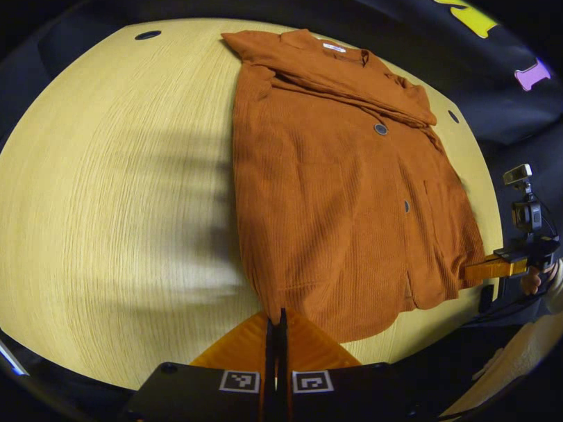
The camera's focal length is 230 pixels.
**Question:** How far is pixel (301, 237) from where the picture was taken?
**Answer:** 0.20 m

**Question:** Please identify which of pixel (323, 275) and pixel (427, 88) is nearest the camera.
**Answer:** pixel (323, 275)

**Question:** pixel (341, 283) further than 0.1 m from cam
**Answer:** yes

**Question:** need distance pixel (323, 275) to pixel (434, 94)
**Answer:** 0.73 m

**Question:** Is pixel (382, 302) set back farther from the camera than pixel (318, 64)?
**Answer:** no

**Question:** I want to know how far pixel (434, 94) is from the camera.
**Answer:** 0.48 m

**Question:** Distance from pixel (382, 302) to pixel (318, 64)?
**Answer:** 0.40 m

